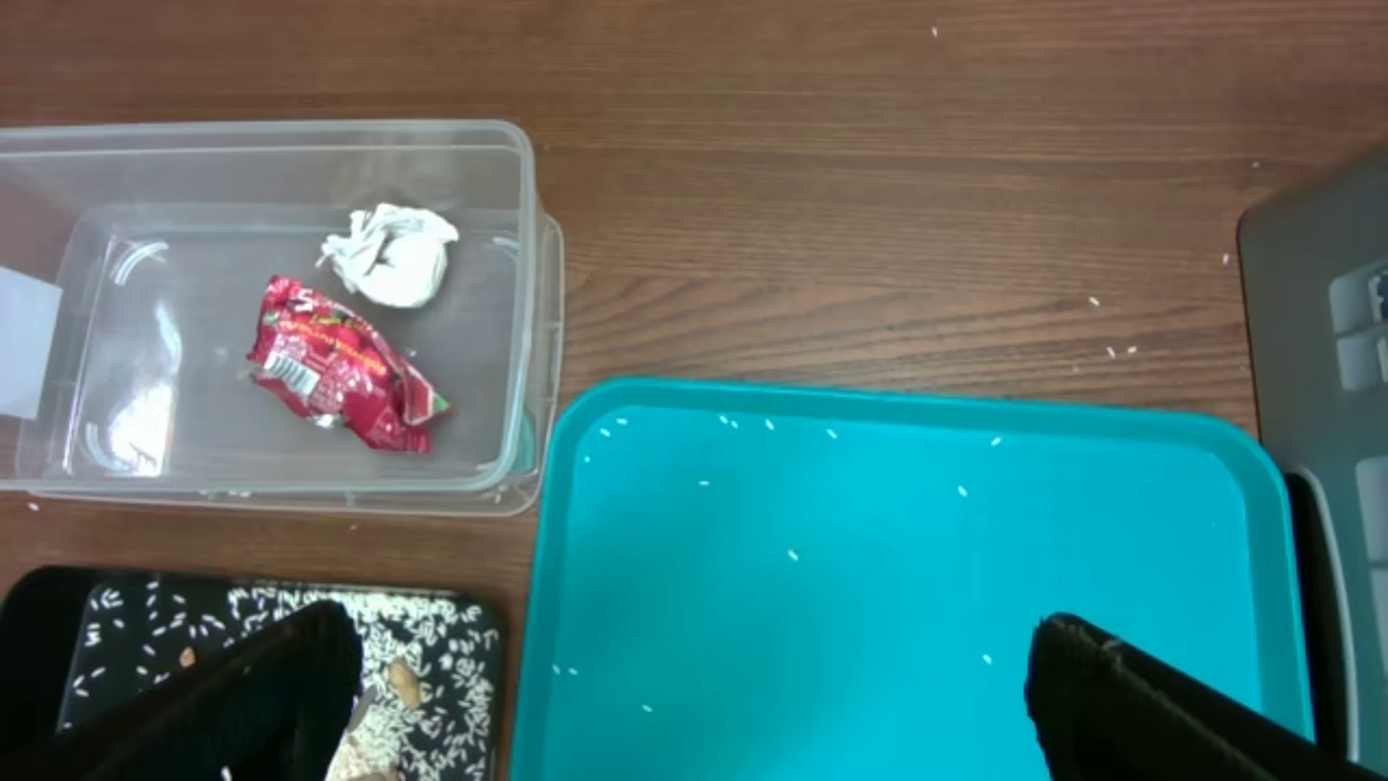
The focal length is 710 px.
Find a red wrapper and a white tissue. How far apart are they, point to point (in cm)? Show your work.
Red wrapper: at (330, 367), depth ≈ 40.8 cm
White tissue: at (387, 259), depth ≈ 41.1 cm
Difference across the image ≈ 7.1 cm
Depth difference = 41.1 - 40.8 = 0.3 cm
Total distance = sqrt(difference across the image^2 + depth difference^2) = sqrt(7.1^2 + 0.3^2) = 7.1 cm
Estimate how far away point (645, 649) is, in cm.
38.9
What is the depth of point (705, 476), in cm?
41.0
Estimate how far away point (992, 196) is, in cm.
44.6
